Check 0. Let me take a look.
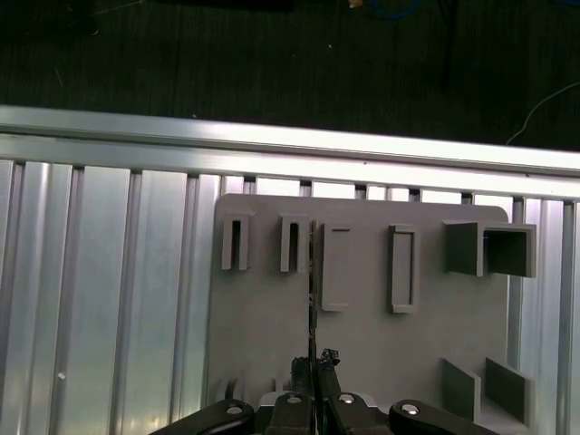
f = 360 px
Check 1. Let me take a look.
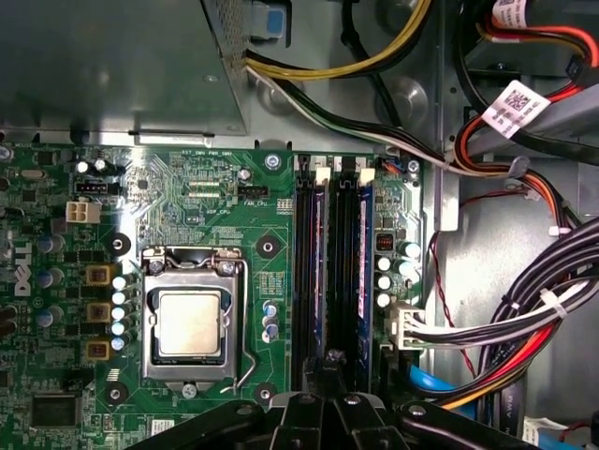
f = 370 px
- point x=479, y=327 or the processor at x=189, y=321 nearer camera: Point x=479, y=327
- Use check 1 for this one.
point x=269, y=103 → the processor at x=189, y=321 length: 12.0 cm
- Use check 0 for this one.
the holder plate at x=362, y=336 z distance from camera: 24.7 cm
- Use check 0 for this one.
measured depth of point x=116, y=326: 24.5 cm
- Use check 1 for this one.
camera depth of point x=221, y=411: 9.4 cm
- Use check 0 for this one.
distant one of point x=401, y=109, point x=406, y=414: Point x=401, y=109
